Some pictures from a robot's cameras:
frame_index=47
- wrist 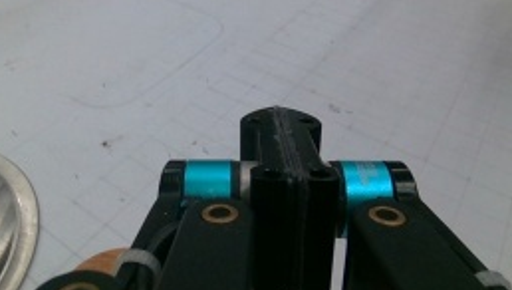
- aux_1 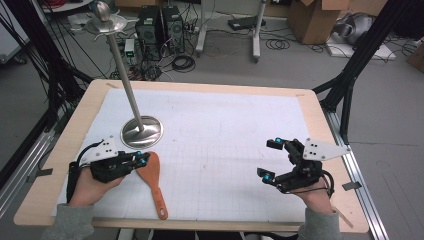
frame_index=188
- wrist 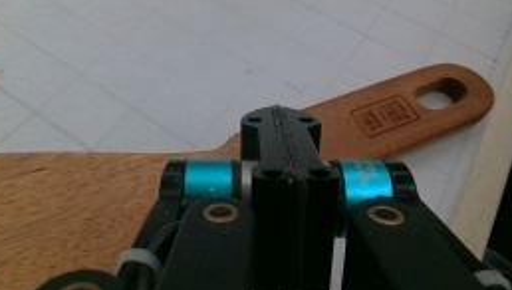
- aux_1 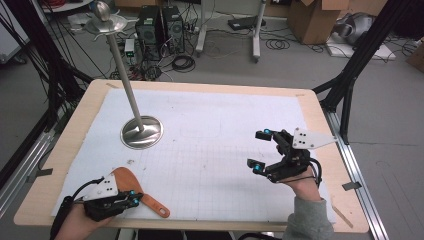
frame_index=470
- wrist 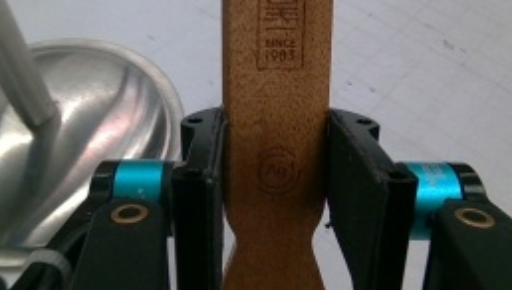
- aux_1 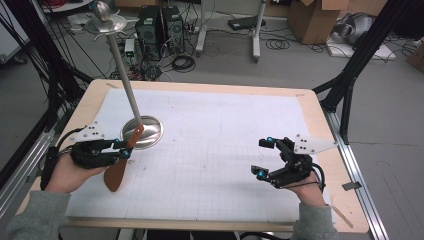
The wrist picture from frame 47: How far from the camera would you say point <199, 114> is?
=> 0.270 meters from the camera.
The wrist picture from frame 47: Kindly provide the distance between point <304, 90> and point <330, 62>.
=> The distance is about 0.044 meters.
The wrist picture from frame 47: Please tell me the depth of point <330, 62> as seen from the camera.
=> 0.324 meters or so.
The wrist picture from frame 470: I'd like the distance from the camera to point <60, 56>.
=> 0.249 meters or so.
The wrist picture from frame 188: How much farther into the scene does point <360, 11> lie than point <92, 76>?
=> 0.033 meters more distance.
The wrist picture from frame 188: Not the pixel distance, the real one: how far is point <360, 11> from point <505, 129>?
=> 0.067 meters or so.
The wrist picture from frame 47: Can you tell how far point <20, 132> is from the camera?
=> Roughly 0.248 meters.
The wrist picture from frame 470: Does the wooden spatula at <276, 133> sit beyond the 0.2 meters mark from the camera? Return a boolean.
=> False
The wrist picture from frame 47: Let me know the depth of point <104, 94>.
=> That's 0.279 meters.
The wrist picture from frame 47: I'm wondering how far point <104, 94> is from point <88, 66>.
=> Just about 0.037 meters.
